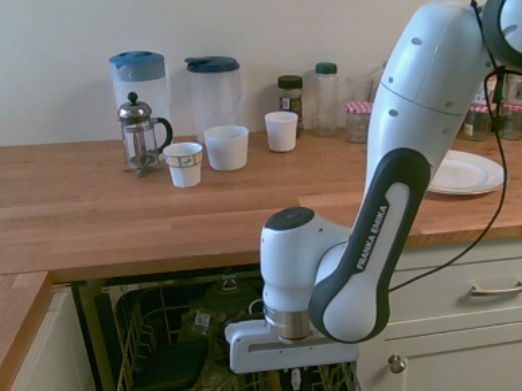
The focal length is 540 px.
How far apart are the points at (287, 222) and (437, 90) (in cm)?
26.3
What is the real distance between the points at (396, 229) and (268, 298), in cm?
23.8
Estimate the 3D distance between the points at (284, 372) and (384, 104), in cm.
45.0
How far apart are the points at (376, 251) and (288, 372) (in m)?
0.31
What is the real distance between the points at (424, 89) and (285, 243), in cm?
26.9
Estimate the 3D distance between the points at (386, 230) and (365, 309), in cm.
10.1
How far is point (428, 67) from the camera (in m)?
0.59
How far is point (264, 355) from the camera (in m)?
0.81
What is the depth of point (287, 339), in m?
0.79
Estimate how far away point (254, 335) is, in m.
0.79
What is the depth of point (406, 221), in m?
0.62
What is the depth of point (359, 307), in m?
0.64
